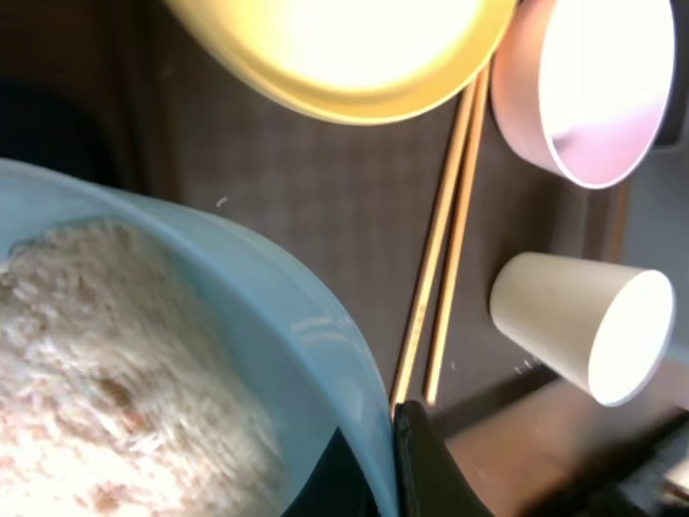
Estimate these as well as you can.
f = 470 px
What's the range from the camera to the spot at <246, 68> (inches)? Format: JSON
Answer: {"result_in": 7.0}
Which sits closer to the camera, the spot at <322, 486> or the spot at <546, 368>, in this frame? Format: JSON
Answer: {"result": "spot at <322, 486>"}
Is the spot at <121, 20> nearer the camera than the spot at <609, 382>, or is it the reverse? Format: JSON
Answer: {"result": "spot at <121, 20>"}
